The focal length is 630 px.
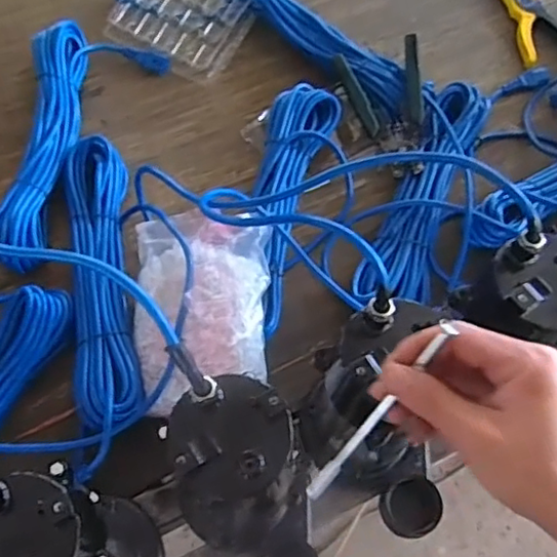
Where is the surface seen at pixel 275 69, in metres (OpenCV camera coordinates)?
(-0.005, -0.290, 0.878)

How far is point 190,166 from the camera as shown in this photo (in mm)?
810

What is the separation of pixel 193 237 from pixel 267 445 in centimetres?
30.3

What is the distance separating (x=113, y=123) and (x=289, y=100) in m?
0.233

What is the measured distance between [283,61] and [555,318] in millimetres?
560

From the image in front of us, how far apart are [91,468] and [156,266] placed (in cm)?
21.3

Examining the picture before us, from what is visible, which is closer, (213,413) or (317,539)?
(213,413)

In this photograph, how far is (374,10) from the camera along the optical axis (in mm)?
952

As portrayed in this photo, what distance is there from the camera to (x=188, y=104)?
0.839 meters

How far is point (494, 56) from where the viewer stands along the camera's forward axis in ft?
2.926

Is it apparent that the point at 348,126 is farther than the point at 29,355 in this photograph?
Yes

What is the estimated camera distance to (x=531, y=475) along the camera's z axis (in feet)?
1.046

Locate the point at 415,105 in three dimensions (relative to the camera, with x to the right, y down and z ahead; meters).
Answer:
(0.168, -0.213, 0.781)

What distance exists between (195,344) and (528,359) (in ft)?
1.133

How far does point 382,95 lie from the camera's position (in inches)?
31.27

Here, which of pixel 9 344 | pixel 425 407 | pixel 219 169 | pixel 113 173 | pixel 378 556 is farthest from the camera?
pixel 378 556

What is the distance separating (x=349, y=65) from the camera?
2.654 feet

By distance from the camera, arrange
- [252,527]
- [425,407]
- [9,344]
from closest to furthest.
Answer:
[425,407] < [252,527] < [9,344]

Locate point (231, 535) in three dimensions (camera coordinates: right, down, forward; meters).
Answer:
(-0.043, 0.236, 0.575)

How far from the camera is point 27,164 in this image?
73.0cm

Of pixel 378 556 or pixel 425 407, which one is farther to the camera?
pixel 378 556

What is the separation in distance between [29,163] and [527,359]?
0.606 metres

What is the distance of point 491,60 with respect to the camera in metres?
0.891
